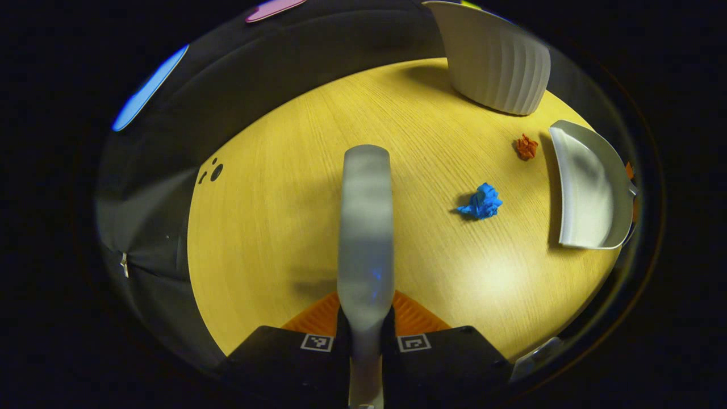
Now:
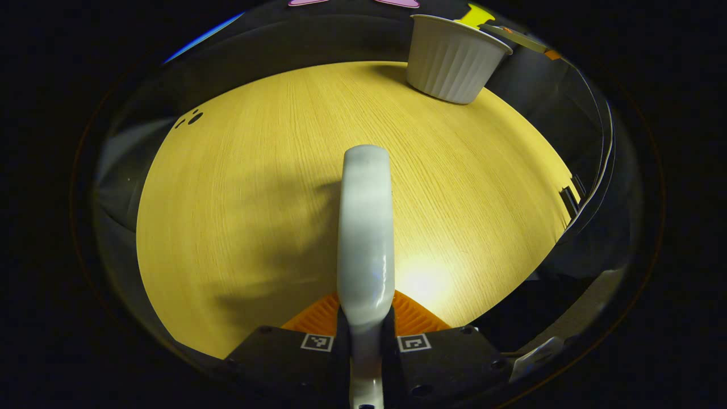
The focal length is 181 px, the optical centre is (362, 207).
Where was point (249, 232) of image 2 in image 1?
hidden
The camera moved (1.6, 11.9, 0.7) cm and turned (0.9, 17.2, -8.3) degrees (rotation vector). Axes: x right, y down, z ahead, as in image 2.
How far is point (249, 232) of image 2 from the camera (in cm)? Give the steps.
Same point in image 1: hidden, so can't triangulate
Depth by eye ≈ 16.2 cm
